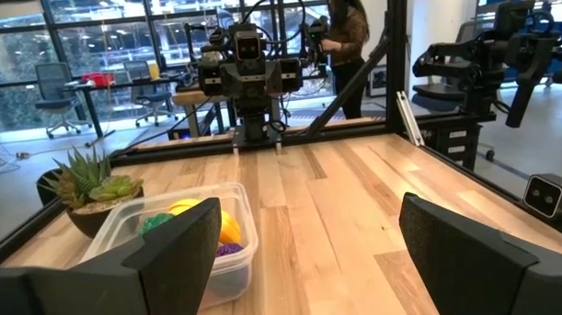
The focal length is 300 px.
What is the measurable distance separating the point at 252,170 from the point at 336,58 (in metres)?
1.863

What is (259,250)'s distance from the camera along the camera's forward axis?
38.4 cm

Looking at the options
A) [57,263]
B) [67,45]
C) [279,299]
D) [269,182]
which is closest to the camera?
[279,299]

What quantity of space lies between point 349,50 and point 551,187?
202.9 centimetres

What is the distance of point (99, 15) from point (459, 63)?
4.426 m

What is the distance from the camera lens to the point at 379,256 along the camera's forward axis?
351 millimetres

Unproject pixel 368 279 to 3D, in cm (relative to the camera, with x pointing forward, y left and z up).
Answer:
(31.9, -9.4, -13.1)

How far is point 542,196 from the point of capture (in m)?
0.375

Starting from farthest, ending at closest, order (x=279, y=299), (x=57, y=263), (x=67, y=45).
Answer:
(x=67, y=45)
(x=57, y=263)
(x=279, y=299)

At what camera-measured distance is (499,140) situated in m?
2.976

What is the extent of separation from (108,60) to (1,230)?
256.7 cm

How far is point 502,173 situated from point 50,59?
5.208 m

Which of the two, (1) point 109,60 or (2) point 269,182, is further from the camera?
(1) point 109,60

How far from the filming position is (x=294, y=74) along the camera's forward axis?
1.908 feet

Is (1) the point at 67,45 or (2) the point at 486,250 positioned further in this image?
(1) the point at 67,45

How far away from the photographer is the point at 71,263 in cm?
39.3

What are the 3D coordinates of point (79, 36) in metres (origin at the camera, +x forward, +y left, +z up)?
(3.823, 2.612, 1.575)

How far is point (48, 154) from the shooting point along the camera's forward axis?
3640 millimetres

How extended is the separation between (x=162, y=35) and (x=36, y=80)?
1.767 metres

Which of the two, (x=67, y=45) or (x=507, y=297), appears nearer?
(x=507, y=297)

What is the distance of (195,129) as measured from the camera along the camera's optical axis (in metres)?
2.071

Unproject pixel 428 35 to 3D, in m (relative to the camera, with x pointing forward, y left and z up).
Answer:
(3.495, -1.740, 1.446)

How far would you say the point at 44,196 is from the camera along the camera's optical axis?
59.9 cm
